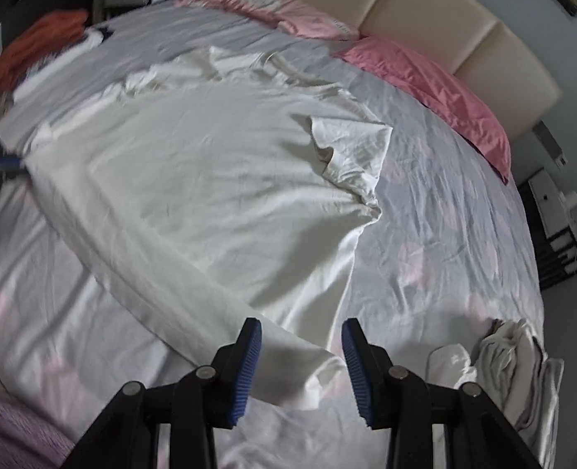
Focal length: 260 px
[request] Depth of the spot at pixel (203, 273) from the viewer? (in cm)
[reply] approx. 22.8 centimeters
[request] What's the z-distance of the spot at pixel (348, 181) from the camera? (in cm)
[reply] approx. 33.7 centimeters
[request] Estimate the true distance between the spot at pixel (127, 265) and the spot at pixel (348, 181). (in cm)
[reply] approx. 28.7 centimeters
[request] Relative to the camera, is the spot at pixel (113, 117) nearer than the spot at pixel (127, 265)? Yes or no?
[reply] no
